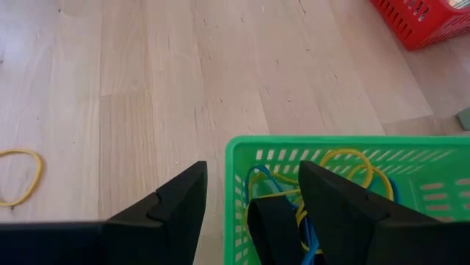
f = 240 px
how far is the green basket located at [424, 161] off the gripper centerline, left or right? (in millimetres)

right: 112

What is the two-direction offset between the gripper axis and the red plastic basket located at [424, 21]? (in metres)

right: 0.144 / up: 0.072

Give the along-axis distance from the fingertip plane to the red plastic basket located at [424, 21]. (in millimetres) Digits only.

117

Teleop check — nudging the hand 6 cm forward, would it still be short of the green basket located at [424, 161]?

No.

